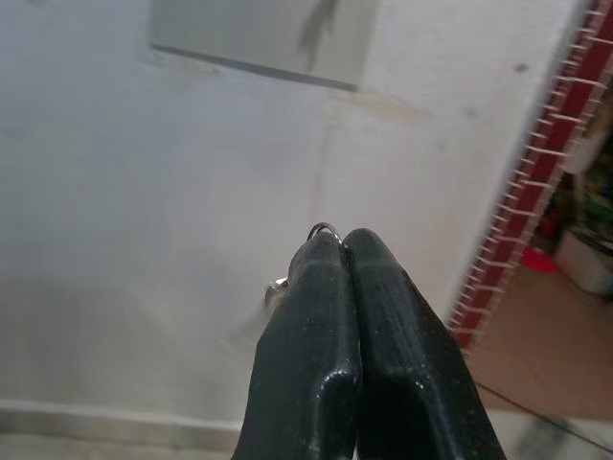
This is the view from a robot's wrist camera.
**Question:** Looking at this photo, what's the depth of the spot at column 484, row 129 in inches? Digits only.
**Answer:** 22.9

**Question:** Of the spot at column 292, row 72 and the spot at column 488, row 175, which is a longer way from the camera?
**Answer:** spot at column 488, row 175

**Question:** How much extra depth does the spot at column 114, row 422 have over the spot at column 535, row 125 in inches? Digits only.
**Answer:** 9.8

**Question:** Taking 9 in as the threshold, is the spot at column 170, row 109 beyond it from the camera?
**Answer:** Yes

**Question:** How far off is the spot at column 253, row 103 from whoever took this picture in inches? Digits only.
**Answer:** 21.7

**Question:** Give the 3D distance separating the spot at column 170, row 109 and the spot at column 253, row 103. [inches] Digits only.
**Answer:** 4.7

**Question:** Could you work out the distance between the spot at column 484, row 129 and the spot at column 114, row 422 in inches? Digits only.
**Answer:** 35.7

